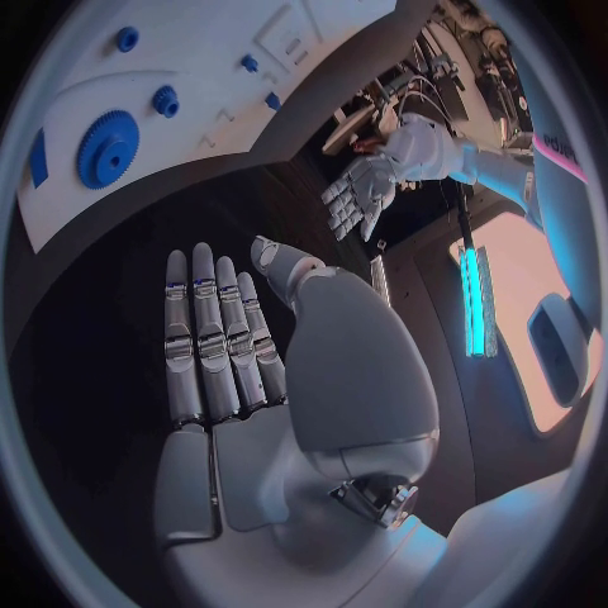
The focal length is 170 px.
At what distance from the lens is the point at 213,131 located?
187 millimetres

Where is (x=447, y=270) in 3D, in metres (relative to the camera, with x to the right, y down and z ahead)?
(1.816, -0.328, 1.619)

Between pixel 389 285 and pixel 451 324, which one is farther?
pixel 389 285

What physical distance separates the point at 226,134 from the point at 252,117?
57 mm

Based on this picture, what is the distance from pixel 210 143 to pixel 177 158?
63mm

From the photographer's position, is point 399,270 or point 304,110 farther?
point 399,270

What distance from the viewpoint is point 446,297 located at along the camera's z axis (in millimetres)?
1501

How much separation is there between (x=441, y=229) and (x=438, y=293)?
99.0 cm

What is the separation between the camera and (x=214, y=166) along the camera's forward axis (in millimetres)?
285

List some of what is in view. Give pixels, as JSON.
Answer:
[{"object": "gear", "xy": [105, 150]}]

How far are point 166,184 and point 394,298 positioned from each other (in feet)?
7.775

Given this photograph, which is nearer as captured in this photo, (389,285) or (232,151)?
(232,151)

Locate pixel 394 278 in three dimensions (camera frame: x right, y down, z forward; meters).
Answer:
(1.376, -0.300, 2.245)

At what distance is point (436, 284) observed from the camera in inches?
65.98

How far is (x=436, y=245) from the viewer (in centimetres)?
191.7

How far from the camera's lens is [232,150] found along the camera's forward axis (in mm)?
279

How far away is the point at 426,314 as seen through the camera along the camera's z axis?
1.605 m

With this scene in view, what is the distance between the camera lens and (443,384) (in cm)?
112.8
